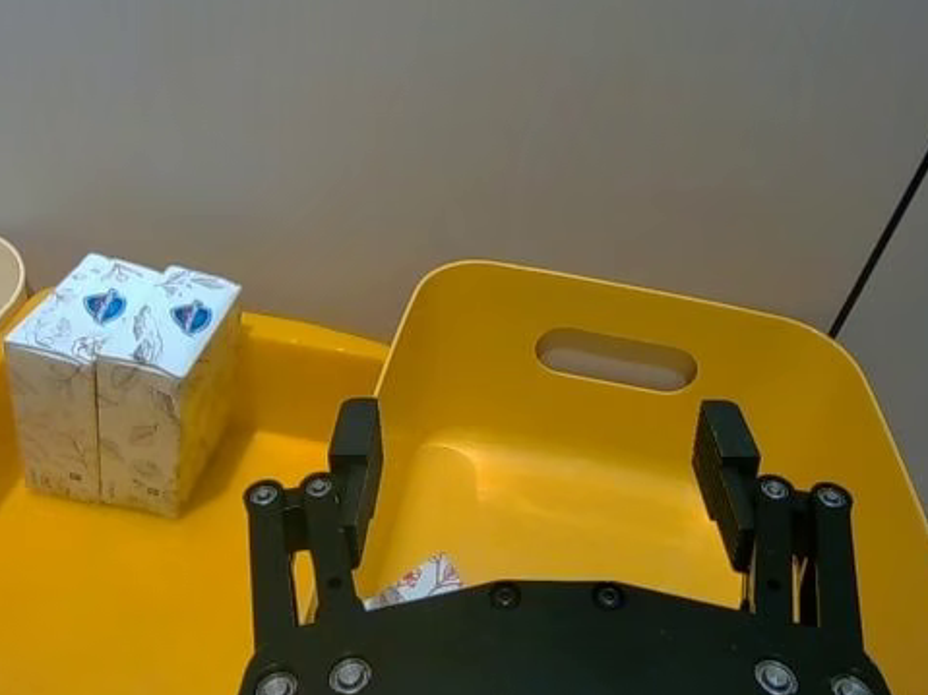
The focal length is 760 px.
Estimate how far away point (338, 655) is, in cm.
11.2
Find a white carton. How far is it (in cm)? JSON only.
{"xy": [53, 343], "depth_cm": 29.2}
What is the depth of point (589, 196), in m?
0.332
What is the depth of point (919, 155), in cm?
30.1
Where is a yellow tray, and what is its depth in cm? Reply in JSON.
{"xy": [525, 469], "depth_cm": 40.6}
